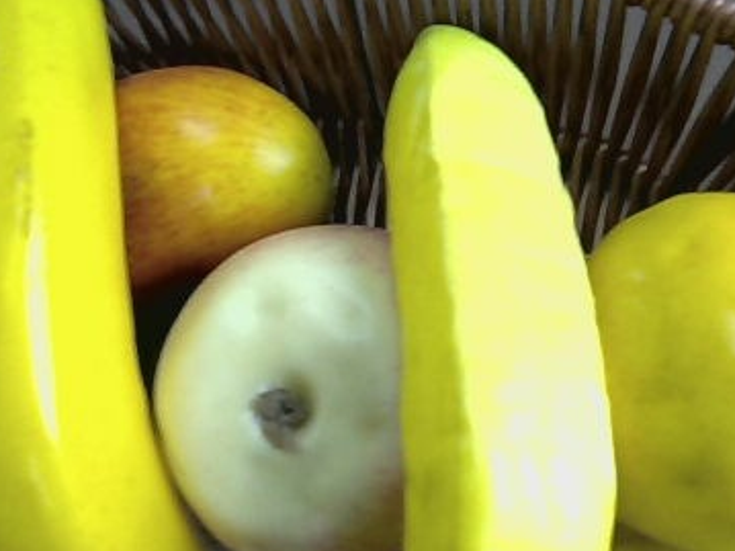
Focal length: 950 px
Where along the depth axis is point (x=623, y=371), counting from the camera? Use m. No need to be exact. Just the number. -> 0.18
Where along the depth axis is point (x=60, y=68), counting from the camera? Use m. No need to be exact. Just the number. -> 0.21
Where along the depth axis is point (x=447, y=427), counting from the camera? Use m. No need to be exact. Just the number. -> 0.16
Where along the depth axis is point (x=250, y=422), counting from the camera? Use m. No need to be exact. Just the number. -> 0.20
Where along the depth axis is point (x=25, y=181), counting from the camera? Use m. No need to be exact. Just the number. -> 0.19
Where along the depth axis is point (x=725, y=148), counting from the camera? Use m. No need to be exact. Just the number. -> 0.22
Tell me how far it is between point (x=623, y=371) and point (x=447, y=427). Use m. No need to be exact. Just the number. -> 0.04
Taking depth into account, what's the distance between point (x=25, y=181) and point (x=250, y=422)? Use m. No need to be exact. Just the number. -> 0.07
